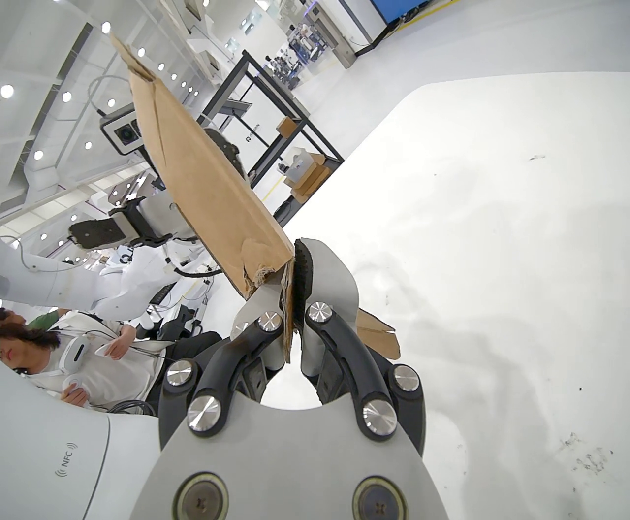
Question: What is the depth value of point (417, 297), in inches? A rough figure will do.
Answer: 10 in

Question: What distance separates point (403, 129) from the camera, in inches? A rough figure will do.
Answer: 18 in

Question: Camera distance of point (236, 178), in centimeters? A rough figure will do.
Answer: 10 cm

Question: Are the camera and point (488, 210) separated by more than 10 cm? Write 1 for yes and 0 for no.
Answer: 1

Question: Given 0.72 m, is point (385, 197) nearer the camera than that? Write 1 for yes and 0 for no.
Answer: 1

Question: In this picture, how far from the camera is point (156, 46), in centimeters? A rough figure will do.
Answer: 406 cm

